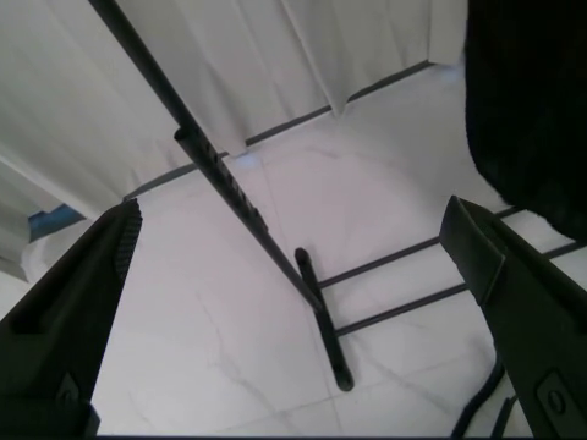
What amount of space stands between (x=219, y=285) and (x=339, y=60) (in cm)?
84.3

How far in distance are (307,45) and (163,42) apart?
43.5 cm

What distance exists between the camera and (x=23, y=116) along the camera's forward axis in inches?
44.87

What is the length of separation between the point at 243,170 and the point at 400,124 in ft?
1.852

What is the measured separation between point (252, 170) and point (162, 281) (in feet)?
1.666

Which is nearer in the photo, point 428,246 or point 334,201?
point 428,246

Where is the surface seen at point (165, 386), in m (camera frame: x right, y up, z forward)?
(-0.375, -0.491, 1.137)

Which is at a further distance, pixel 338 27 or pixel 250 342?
pixel 338 27

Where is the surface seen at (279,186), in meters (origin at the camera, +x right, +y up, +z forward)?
(-0.050, 0.116, 1.386)

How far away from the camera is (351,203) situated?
1.275 metres

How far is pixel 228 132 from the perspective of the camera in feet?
4.647

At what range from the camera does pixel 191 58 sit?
122.3cm

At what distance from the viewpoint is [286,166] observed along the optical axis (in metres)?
1.419

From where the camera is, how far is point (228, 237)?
133.9 centimetres

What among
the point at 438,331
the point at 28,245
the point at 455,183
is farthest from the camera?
the point at 28,245

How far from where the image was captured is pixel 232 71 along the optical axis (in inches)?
51.60

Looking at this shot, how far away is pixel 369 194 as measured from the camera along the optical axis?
50.05 inches

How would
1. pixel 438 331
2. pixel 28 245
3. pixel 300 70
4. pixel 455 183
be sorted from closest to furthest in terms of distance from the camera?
pixel 438 331
pixel 455 183
pixel 300 70
pixel 28 245

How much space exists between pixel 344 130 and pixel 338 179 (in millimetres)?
207

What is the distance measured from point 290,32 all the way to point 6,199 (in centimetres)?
115.1

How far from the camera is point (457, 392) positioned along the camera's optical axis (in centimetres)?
94.5

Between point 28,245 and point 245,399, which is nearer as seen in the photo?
point 245,399

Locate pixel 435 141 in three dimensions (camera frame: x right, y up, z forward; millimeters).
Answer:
(447, 249, 1297)
